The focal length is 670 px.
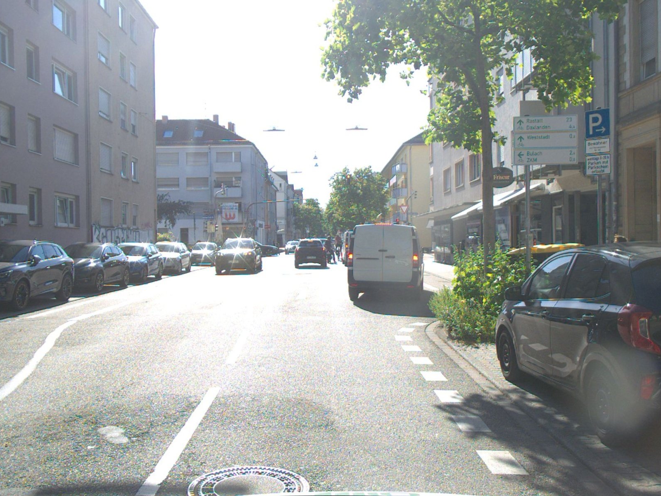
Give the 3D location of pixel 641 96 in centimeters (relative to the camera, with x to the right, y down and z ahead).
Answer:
(745, -344, 1594)

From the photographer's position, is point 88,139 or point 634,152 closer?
point 634,152

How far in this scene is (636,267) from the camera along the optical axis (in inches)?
199

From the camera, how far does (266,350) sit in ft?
31.0

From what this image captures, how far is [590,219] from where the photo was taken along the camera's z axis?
21.1 metres

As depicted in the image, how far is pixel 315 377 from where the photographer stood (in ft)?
25.1

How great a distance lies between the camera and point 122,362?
883cm

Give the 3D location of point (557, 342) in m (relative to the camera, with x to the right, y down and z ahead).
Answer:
(2.06, 0.82, 6.06)

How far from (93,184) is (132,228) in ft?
22.5

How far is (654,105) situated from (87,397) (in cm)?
1362

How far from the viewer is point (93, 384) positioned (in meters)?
7.47

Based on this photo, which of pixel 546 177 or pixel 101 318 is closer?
pixel 101 318

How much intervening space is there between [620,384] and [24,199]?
25.2m

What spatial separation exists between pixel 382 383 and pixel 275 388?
3.89 ft

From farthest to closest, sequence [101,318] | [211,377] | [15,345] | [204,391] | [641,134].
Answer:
[641,134] → [101,318] → [15,345] → [211,377] → [204,391]

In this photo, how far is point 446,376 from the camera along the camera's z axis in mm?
7862

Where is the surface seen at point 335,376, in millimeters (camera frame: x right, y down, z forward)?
(62, 1425, 7763)

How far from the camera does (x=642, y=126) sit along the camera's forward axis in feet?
51.7

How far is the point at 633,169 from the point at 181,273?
73.8ft

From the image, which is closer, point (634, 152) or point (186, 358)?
point (186, 358)

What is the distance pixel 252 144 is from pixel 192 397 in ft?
240

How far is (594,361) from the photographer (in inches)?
215

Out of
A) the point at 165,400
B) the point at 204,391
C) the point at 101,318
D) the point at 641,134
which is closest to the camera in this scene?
the point at 165,400
